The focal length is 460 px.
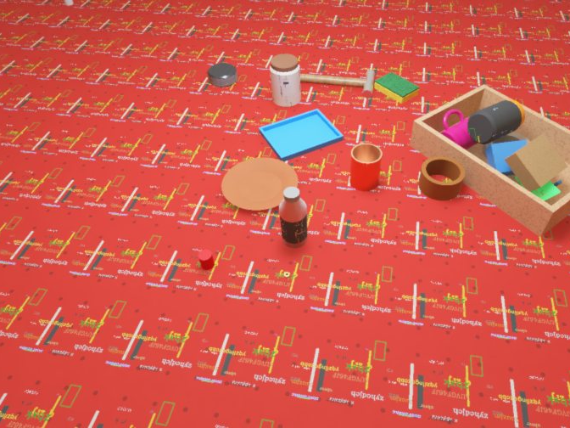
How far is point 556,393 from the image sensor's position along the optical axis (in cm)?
69.9

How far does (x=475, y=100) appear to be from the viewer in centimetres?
116.7

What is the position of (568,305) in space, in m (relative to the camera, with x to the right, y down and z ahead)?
(0.519, 0.167, 0.801)

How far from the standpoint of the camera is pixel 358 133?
1.178 m

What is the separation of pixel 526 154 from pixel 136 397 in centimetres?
87.9

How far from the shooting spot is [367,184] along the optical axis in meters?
1.018

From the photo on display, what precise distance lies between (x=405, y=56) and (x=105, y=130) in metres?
0.916

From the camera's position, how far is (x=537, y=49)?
1.420 meters

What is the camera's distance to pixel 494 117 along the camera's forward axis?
982 millimetres

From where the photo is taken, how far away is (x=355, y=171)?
100.2cm

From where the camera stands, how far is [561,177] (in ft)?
3.347

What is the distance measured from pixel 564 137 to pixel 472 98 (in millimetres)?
243

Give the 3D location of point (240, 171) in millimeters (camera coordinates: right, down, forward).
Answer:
(-103, -101, 1089)

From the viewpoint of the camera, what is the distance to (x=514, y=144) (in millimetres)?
1002

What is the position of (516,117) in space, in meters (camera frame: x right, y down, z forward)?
(0.530, -0.221, 1.012)

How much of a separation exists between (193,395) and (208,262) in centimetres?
24.8

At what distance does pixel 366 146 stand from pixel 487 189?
0.931ft

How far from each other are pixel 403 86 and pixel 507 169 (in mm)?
414
